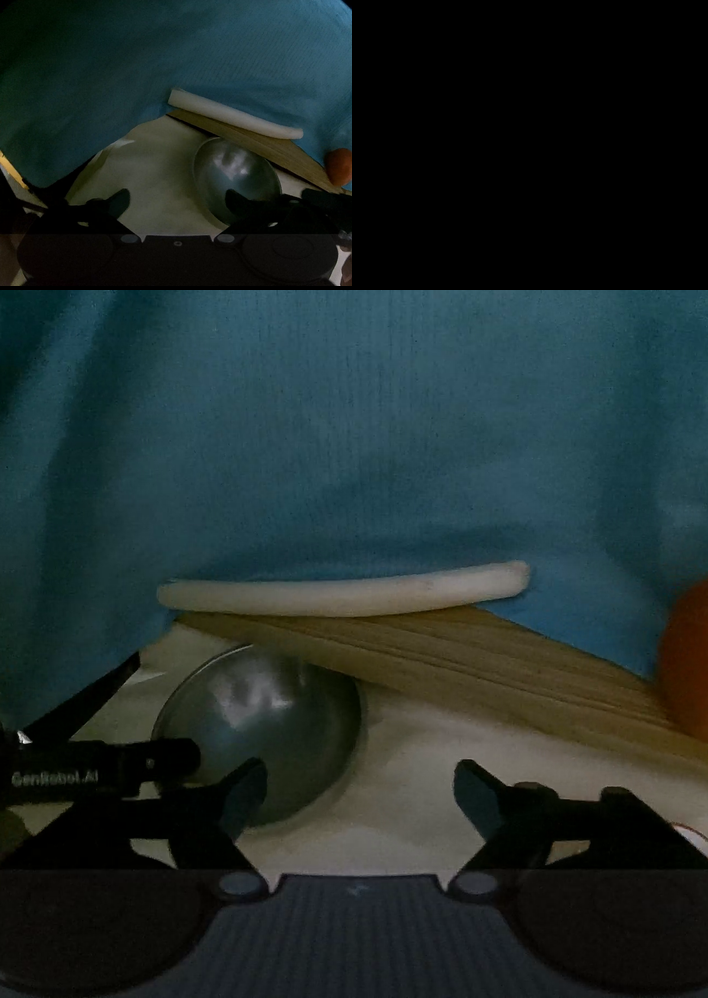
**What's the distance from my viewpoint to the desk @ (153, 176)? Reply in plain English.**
Somewhere near 19 cm.

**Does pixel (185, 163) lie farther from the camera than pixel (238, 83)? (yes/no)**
yes

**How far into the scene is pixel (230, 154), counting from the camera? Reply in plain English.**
Approximately 19 cm.

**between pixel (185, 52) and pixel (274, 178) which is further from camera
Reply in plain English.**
It's pixel (274, 178).

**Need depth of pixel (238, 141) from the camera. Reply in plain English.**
Its depth is about 20 cm.

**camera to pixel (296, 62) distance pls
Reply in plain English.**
Maybe 15 cm.

